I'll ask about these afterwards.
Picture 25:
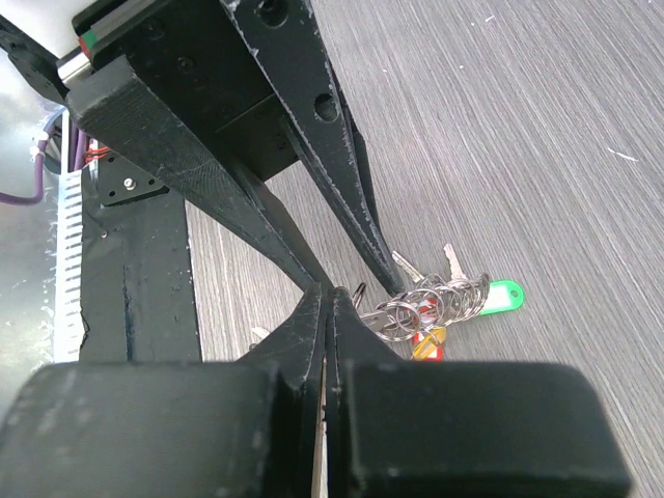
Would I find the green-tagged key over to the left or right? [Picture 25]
right
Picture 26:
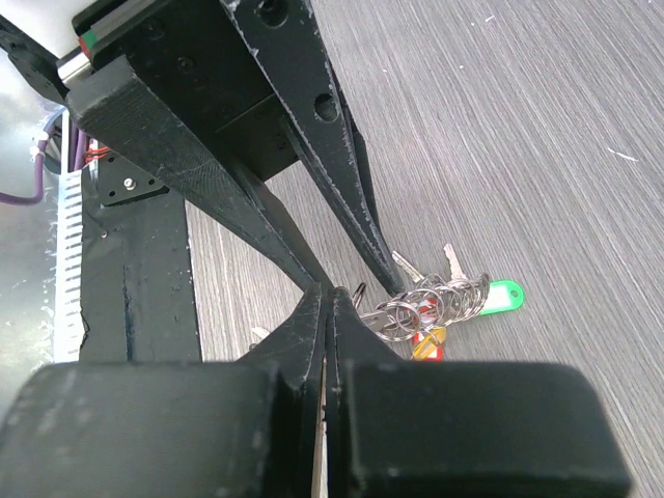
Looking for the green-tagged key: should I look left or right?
right
